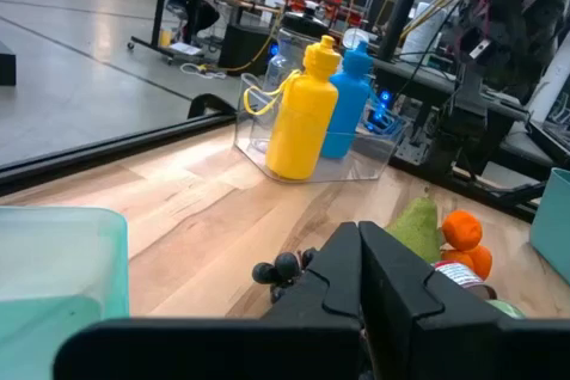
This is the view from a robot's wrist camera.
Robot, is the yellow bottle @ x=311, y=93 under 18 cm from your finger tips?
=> nope
